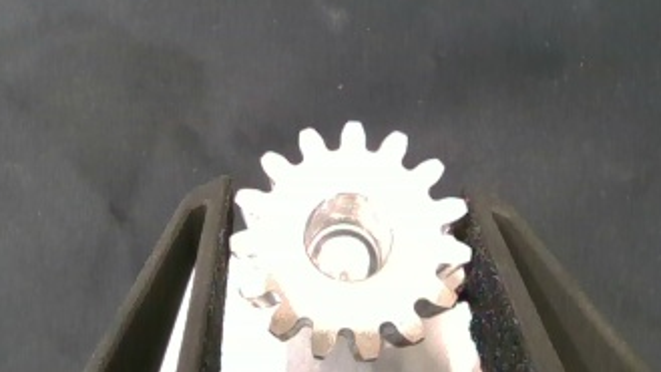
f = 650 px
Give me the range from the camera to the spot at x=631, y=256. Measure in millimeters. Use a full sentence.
The estimated depth of the spot at x=631, y=256 from the camera is 178 mm.
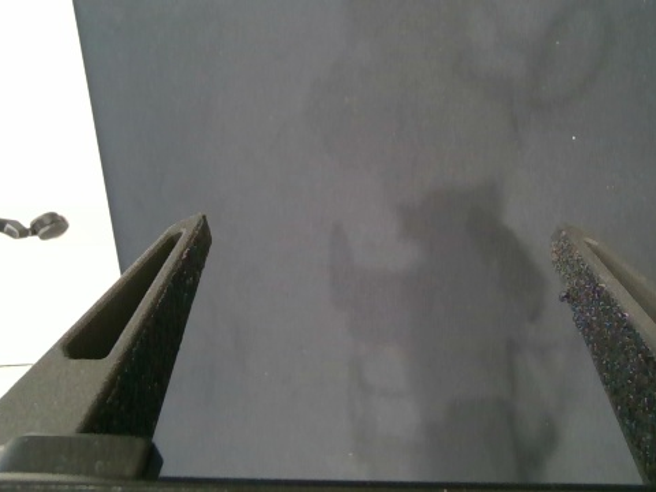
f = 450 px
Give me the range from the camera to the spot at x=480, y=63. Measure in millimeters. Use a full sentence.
The estimated depth of the spot at x=480, y=63 from the camera is 257 mm.
